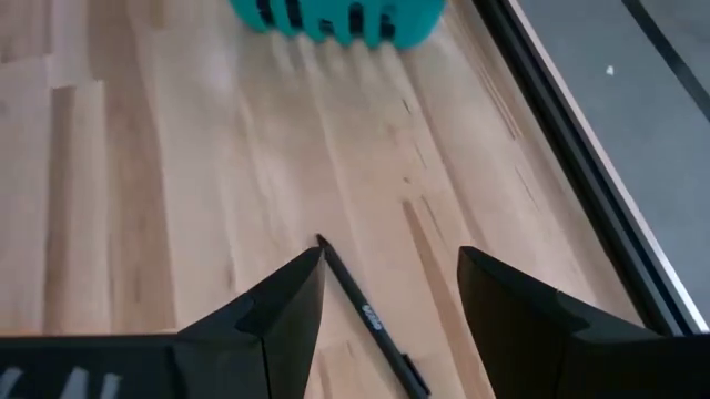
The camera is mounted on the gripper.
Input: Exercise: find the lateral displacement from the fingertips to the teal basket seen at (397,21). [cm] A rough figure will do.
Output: Right 2 centimetres
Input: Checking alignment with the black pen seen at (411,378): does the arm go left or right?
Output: Right
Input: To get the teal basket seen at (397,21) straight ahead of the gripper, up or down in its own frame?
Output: Up
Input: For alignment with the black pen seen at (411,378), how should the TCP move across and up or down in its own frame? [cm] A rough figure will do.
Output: Right 2 centimetres / down 14 centimetres
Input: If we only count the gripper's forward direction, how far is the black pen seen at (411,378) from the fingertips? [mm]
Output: Approx. 84 millimetres
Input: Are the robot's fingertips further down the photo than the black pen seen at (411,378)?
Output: No
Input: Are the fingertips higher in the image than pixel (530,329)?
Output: Yes
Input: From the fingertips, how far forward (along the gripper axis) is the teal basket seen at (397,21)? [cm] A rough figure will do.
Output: Approx. 24 centimetres
